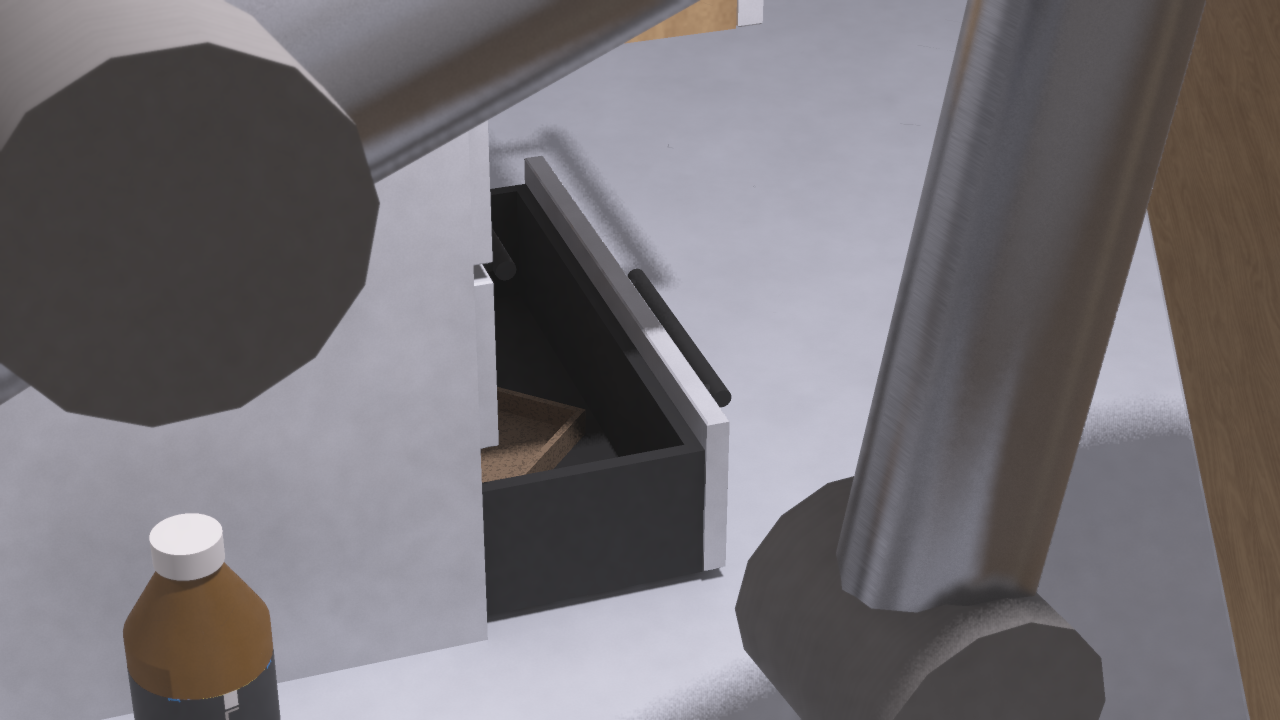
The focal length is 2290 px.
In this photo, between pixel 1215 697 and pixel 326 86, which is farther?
pixel 1215 697

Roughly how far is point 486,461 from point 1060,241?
0.506 metres

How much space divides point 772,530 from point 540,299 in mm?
445

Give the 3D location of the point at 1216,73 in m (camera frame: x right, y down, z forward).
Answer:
(0.939, -0.467, 3.737)

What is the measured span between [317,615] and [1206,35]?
3057 millimetres

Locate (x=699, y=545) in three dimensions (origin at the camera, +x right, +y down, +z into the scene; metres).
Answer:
(0.031, 0.095, 1.177)

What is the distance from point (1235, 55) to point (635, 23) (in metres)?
3.307

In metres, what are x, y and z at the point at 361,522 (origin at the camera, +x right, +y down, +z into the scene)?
(-0.132, 0.077, 1.087)

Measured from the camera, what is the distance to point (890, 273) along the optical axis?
1474mm

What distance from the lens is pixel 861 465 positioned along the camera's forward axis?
913 mm

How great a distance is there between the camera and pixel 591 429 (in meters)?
1.297

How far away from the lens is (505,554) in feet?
3.735

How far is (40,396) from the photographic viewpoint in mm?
998

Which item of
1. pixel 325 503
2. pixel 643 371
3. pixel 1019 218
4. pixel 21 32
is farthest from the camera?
pixel 643 371

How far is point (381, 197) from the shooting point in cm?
100.5

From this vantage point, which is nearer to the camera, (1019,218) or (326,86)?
(326,86)

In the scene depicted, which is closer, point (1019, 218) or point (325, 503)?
point (1019, 218)

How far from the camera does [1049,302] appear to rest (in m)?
0.836

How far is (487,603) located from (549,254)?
0.879 feet

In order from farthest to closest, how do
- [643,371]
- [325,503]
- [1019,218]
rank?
[643,371], [325,503], [1019,218]

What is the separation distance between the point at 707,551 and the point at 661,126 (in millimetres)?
553

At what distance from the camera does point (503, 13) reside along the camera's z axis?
63.3 cm

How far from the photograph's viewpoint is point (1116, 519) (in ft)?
4.064
